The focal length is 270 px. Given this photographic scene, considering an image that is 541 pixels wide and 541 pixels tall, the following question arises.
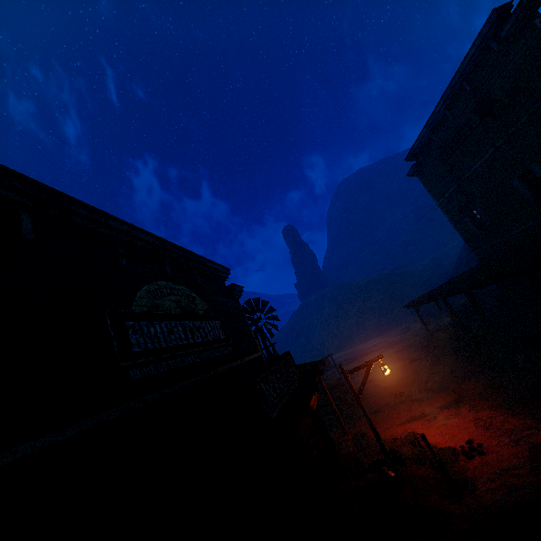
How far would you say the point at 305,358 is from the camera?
61.3 m

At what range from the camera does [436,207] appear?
75.9 metres

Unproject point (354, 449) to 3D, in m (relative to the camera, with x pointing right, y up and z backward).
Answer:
(3.02, -6.43, -9.73)

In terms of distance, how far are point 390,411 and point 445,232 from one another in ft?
226

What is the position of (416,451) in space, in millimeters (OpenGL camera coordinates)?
(4620, -5745, -8570)

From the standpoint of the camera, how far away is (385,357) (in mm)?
25656

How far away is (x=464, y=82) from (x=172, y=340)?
17418 mm

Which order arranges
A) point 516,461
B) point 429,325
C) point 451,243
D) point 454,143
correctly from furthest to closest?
point 451,243 > point 429,325 > point 454,143 > point 516,461

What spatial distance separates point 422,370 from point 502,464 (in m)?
10.7

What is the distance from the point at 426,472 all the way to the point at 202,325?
7750 millimetres

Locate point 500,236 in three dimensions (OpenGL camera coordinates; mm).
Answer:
(13000, 1932, -15266)

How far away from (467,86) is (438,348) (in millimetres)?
16223

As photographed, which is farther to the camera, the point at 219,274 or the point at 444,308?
the point at 444,308

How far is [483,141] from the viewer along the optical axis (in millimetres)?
13719

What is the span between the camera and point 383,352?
28812 mm

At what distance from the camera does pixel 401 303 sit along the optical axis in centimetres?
4838

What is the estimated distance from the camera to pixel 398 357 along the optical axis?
2317 centimetres

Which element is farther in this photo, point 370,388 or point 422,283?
point 422,283

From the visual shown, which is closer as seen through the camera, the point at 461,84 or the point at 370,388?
the point at 461,84

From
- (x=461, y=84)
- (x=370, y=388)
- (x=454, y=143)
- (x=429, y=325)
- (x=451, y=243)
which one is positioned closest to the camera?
(x=461, y=84)

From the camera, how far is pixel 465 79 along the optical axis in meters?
13.1

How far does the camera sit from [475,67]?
12.5m

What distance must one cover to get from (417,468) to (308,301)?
6958 centimetres
